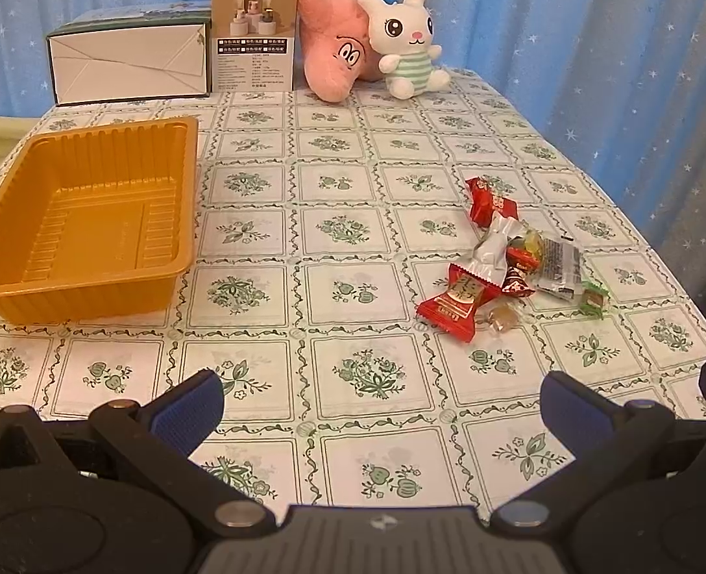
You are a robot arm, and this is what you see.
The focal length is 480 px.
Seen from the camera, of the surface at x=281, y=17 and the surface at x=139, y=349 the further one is the surface at x=281, y=17.
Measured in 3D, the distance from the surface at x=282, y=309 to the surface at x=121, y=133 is 279 mm.
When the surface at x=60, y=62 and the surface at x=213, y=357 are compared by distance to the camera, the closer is the surface at x=213, y=357.
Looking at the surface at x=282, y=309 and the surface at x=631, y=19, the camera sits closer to the surface at x=282, y=309.
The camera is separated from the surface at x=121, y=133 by 463 mm.
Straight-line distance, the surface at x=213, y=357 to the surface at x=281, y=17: 520 mm.
